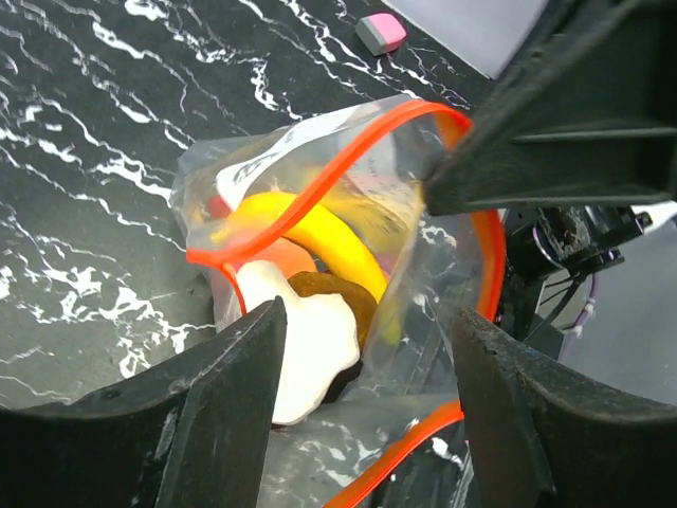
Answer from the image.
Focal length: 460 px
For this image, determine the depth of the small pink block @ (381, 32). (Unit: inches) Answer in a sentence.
From where the picture was taken, the small pink block @ (381, 32) is about 21.3 in away.
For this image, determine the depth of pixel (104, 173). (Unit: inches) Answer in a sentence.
From where the picture was taken, pixel (104, 173) is about 15.5 in away.
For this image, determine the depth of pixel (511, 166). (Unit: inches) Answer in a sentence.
From where the picture was taken, pixel (511, 166) is about 5.8 in away.
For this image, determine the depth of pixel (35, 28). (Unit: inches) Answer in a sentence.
From where the picture was taken, pixel (35, 28) is about 16.7 in away.
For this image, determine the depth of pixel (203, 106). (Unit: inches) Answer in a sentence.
From where the picture was taken, pixel (203, 106) is about 17.7 in away.
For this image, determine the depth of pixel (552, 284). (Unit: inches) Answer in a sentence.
From where the picture was taken, pixel (552, 284) is about 19.8 in away.
